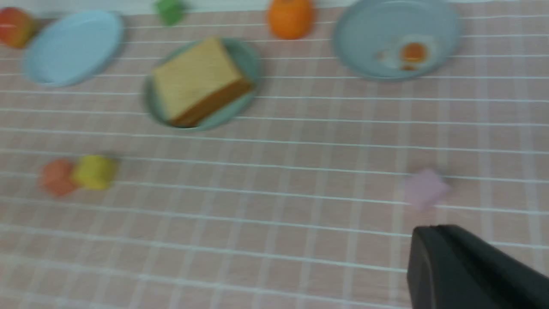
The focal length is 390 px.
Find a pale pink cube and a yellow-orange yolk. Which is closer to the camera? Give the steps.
Pale pink cube: pixel (426, 187), depth ≈ 42.9 cm
Yellow-orange yolk: pixel (414, 50), depth ≈ 56.7 cm
Depths: 42.9 < 56.7
Answer: pale pink cube
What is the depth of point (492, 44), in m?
0.557
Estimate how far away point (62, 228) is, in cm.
52.7
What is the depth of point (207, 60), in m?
0.582
